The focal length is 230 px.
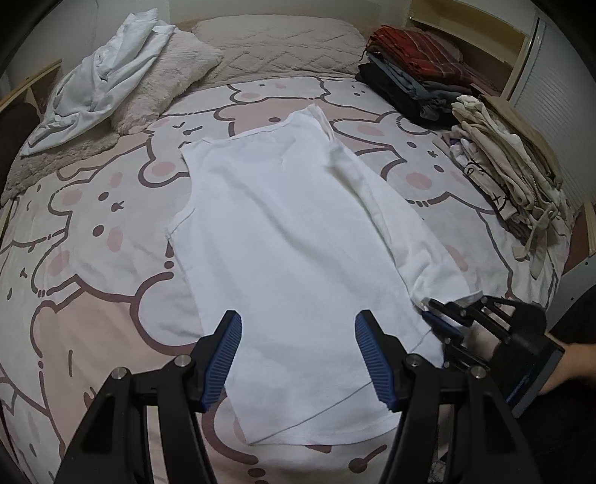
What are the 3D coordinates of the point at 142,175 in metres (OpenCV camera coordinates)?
(-0.272, -0.121, 0.328)

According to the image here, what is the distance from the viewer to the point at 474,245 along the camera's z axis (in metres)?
0.295

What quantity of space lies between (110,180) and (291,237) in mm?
366

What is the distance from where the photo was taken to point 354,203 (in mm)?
316

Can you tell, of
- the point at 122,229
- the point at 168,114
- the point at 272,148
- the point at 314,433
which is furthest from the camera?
the point at 168,114

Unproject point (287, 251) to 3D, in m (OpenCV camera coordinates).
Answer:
(-0.012, 0.011, 0.265)

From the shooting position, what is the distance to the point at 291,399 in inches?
6.86

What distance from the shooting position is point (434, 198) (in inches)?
13.51

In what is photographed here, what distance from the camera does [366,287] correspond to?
0.807 ft

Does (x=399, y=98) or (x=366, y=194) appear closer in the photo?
(x=366, y=194)

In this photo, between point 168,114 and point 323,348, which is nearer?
point 323,348

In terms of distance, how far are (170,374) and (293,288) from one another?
0.182 metres

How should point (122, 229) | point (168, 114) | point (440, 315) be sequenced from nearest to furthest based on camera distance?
point (440, 315) → point (122, 229) → point (168, 114)

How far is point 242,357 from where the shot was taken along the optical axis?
0.194 m

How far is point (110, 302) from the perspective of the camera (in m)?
0.205

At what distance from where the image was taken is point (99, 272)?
0.223 meters

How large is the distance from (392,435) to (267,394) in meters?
0.133

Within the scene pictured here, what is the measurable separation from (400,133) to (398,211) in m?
0.270

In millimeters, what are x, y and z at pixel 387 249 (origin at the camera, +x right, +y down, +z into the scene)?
(112, 9, 276)

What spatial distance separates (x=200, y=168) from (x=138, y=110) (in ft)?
0.972

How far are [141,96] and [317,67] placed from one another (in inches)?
21.17

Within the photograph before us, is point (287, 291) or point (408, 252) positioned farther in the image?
point (408, 252)

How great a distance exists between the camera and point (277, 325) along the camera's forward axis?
21.6 centimetres
